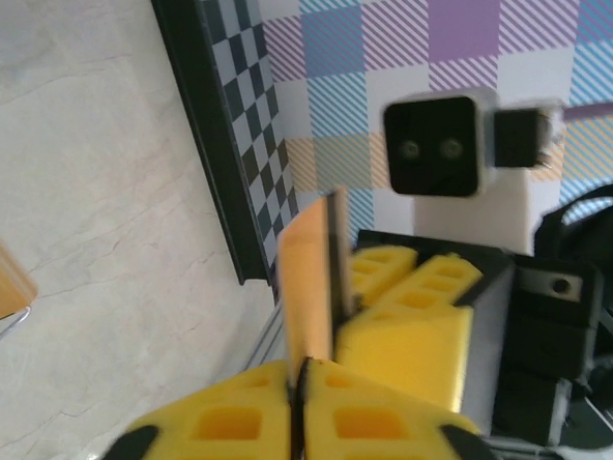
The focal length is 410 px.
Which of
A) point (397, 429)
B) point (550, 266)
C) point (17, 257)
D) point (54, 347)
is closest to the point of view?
point (397, 429)

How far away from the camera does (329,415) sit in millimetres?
66

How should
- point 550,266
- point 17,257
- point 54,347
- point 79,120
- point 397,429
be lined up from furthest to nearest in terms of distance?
point 79,120 → point 54,347 → point 17,257 → point 550,266 → point 397,429

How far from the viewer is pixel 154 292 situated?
36.9 cm

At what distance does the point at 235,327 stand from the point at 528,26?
0.542 m

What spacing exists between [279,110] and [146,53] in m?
0.294

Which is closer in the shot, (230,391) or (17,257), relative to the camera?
(230,391)

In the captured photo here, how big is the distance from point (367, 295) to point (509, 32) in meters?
0.543

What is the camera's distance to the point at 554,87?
53.9 cm

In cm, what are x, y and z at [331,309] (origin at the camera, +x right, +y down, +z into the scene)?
(0.6, 2.0, 10.4)

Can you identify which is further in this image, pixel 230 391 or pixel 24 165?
pixel 24 165

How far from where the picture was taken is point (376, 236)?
0.619ft

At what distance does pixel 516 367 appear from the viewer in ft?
0.506

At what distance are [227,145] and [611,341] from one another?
1.197 feet

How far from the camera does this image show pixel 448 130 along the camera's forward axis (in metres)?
0.160

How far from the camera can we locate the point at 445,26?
543mm

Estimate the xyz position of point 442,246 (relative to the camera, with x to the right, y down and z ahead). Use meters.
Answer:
(0.054, 0.006, 0.162)

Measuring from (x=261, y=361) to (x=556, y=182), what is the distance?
0.497 m

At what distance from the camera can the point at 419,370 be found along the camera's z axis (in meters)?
0.110

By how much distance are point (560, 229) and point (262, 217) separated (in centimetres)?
35.2

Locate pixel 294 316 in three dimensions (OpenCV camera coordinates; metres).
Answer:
(-0.002, 0.017, 0.082)

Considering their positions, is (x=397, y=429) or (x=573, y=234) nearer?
(x=397, y=429)

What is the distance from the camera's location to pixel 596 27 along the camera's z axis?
50.6cm
